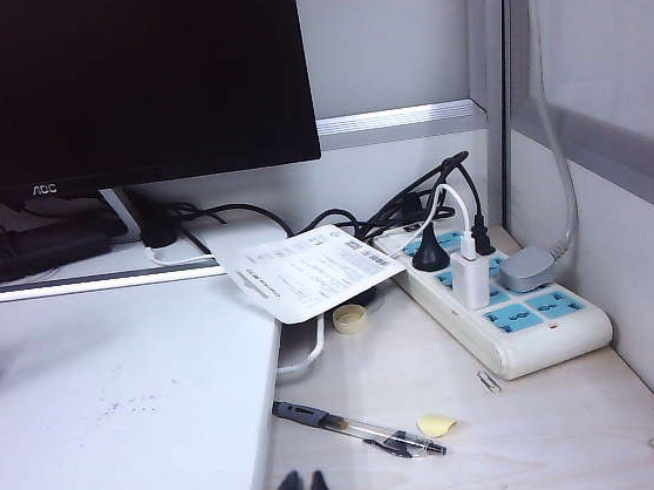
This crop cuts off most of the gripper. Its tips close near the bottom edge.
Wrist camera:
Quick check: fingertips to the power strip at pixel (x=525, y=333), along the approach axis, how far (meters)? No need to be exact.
0.26

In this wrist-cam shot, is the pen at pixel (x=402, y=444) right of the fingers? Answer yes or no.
yes

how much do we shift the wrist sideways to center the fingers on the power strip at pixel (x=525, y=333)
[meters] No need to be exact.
right 0.13

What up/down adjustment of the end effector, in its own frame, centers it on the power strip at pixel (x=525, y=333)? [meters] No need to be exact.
down 0.17

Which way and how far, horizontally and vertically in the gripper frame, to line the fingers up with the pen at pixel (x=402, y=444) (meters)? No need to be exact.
right 0.04, down 0.20

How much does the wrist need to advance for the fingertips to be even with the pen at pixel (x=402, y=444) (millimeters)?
184

